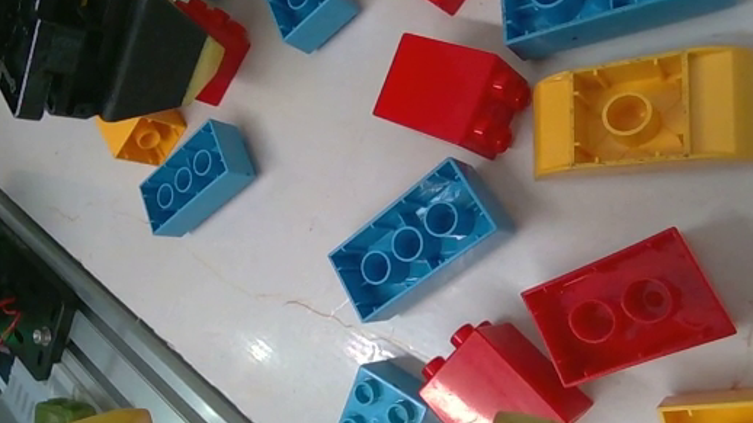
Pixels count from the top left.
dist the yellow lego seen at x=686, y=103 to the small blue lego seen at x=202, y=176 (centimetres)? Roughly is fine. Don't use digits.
Twenty centimetres
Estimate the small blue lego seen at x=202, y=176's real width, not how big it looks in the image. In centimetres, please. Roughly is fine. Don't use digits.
Four centimetres
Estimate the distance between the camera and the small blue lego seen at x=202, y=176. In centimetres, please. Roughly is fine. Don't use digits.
Twenty-eight centimetres
